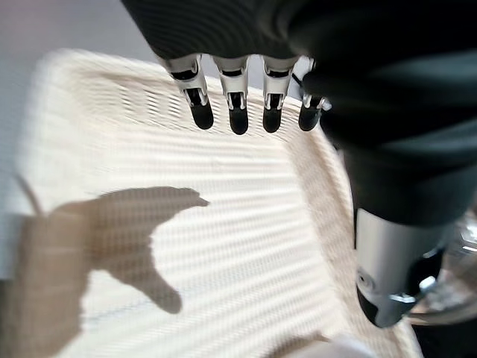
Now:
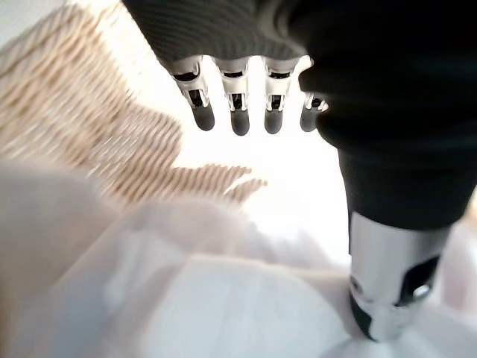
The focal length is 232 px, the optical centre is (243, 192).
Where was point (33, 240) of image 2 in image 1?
out of view
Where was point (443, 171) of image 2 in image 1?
on the gripper
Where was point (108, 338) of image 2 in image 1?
out of view
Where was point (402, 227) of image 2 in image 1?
on the gripper
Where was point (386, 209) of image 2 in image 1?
on the gripper
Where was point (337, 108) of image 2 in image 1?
on the gripper
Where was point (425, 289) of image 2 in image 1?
on the gripper
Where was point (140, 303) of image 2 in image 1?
out of view
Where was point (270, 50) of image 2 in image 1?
on the gripper
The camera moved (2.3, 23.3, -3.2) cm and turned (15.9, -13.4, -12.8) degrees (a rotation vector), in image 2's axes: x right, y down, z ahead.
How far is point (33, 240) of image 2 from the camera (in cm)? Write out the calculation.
Same point in image 1: out of view, so can't triangulate
Depth ≈ 14.3 cm
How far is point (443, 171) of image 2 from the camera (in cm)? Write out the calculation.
Same point in image 1: it moves with the camera, so can't triangulate
Depth ≈ 5.5 cm
